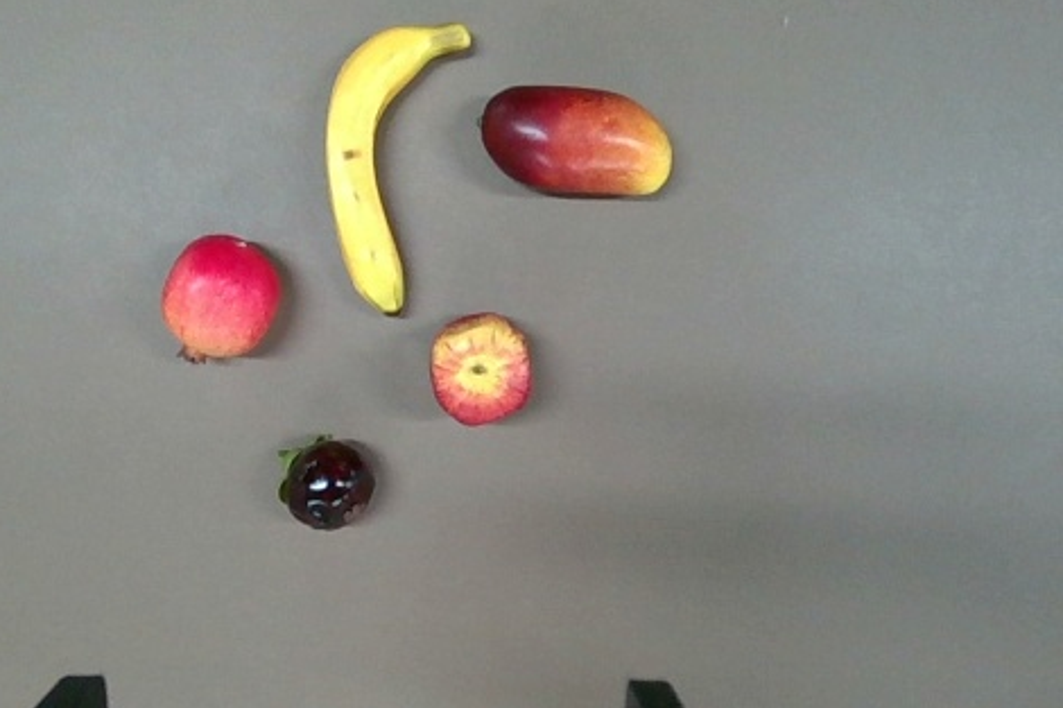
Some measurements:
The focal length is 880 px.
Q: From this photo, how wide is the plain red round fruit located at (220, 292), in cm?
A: 7.2 centimetres
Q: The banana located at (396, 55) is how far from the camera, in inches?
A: 21.9 inches
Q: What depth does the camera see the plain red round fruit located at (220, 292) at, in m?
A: 0.550 metres
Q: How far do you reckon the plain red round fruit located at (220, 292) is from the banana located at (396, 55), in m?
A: 0.188 metres
